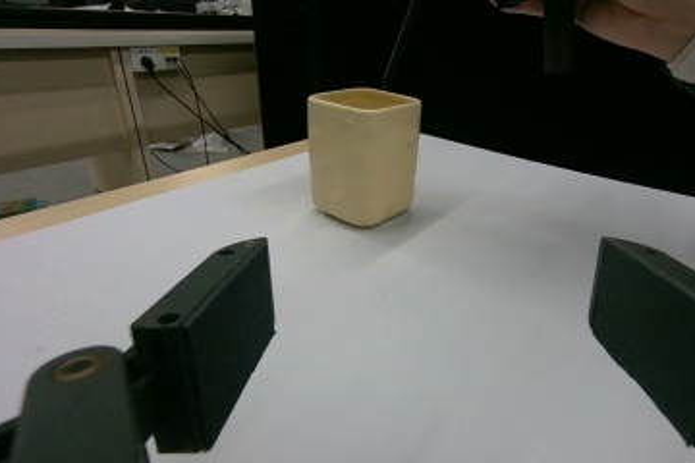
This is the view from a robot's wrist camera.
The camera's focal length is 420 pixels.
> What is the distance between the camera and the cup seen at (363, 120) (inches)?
It's about 13.3 in away.
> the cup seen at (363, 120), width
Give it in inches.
Close to 3.8 in.
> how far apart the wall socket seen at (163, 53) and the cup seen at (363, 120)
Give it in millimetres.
My estimate is 1396 mm.
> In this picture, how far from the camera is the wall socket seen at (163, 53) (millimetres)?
Approximately 1391 mm.
